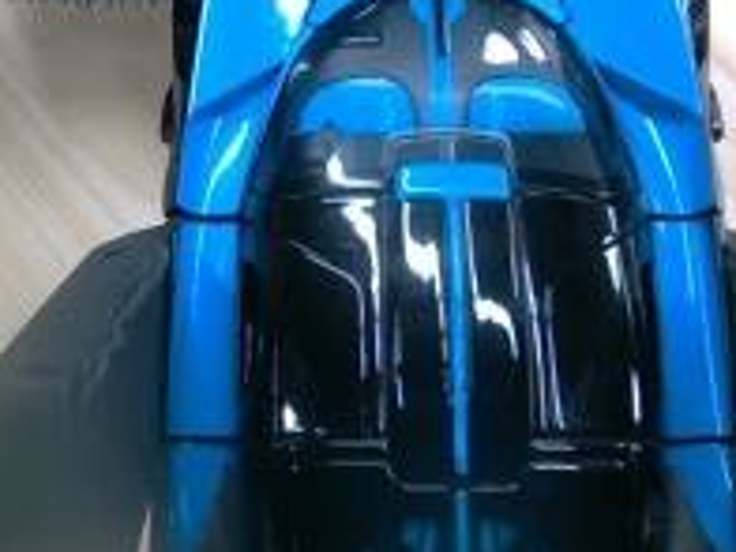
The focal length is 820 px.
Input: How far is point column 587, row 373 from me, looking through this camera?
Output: about 80 mm
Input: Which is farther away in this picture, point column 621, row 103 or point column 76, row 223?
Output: point column 76, row 223
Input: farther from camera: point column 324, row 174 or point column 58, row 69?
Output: point column 58, row 69
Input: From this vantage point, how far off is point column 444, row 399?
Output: about 79 mm
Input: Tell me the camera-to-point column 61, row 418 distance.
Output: about 62 mm
